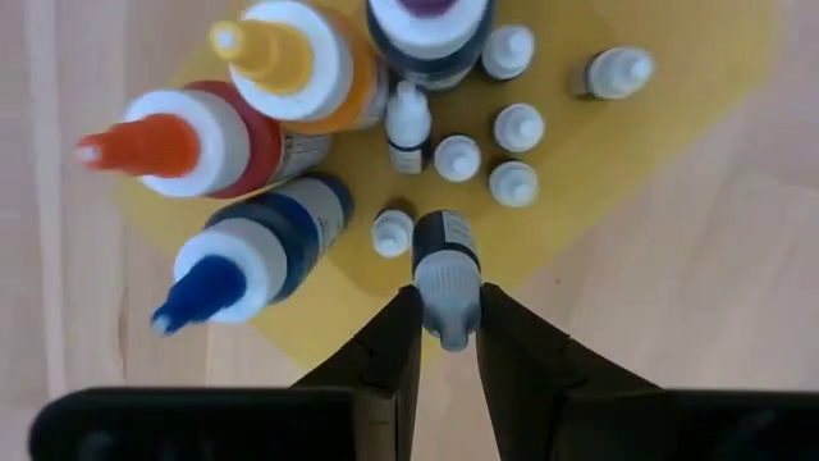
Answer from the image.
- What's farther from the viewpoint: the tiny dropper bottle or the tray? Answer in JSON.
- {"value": "tray"}
